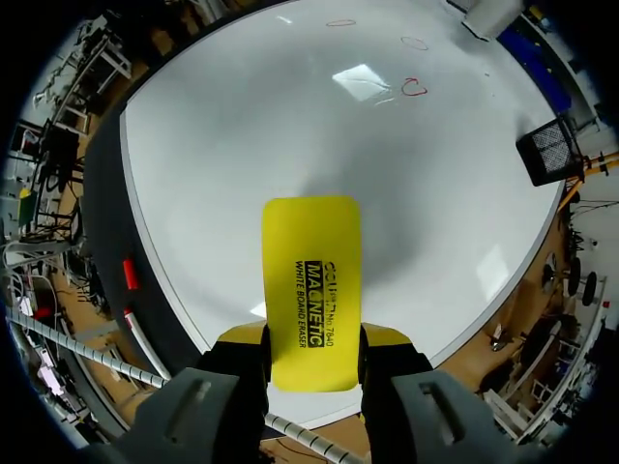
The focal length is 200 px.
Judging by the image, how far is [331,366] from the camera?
0.278 feet

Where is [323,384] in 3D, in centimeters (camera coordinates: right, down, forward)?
(0.4, 7.5, 8.4)

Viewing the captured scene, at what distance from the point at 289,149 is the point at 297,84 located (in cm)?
8.4

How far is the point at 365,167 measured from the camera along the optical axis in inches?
6.61

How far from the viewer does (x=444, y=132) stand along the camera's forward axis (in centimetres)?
16.4

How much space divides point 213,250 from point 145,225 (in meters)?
0.11

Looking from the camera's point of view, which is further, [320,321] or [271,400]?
[271,400]

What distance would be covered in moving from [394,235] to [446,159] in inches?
3.94

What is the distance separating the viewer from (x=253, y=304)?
17.0 cm

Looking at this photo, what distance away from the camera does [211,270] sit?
173mm

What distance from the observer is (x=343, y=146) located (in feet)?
0.56

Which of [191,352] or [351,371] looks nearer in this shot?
[351,371]

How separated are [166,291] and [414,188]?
10.77 inches

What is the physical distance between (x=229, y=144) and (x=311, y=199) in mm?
139

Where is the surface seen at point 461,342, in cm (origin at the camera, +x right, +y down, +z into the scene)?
(16.3, 11.8, 16.0)

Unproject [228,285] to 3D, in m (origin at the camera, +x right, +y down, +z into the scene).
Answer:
(-0.079, 0.045, 0.172)

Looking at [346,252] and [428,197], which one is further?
[428,197]

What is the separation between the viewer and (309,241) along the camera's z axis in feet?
0.30

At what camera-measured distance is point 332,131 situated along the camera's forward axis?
17.0 cm

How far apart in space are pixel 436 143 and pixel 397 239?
0.11 metres

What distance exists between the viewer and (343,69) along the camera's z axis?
0.17 m
